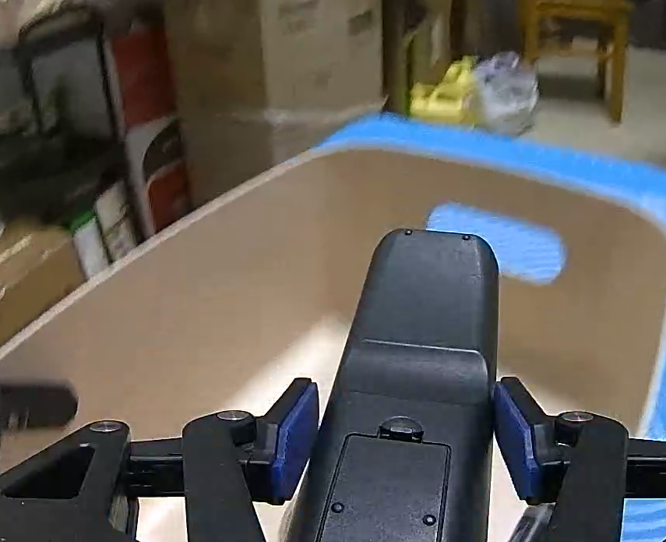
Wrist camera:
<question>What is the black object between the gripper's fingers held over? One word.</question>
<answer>Bin</answer>
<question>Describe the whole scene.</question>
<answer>A two-fingered gripper holds a black remote control, with its battery cover facing the camera, above a beige bin. Something bright blue is around the outside of the bin. In the cluttered background are cardboard boxes, a dark rack, plastic bags and the legs of a wooden piece of furniture.</answer>
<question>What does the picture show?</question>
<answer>A gripper with blue-padded fingers holds a black remote control over a beige bin.</answer>
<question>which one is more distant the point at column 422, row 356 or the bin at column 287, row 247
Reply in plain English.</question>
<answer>The bin, it's more distant.</answer>
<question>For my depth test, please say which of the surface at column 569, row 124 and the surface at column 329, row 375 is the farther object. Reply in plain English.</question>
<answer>Looks like the surface at column 569, row 124.</answer>
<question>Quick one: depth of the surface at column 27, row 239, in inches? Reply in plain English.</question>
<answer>About 37.3 inches.</answer>
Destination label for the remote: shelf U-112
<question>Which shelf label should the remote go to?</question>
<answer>U-112</answer>
